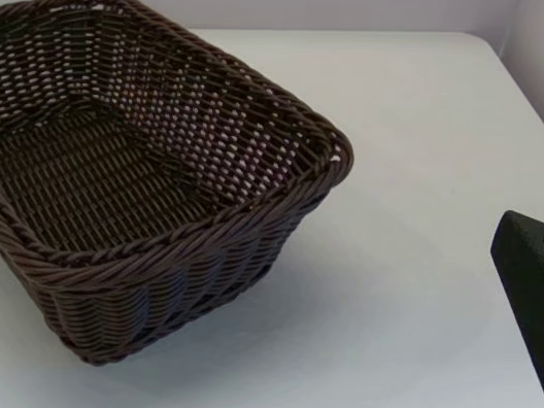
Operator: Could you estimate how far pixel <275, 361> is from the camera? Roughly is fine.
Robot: 15 in.
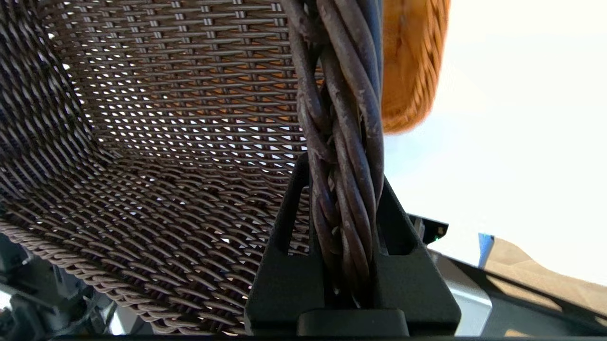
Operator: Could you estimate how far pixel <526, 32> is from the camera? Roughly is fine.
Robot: 11 in.
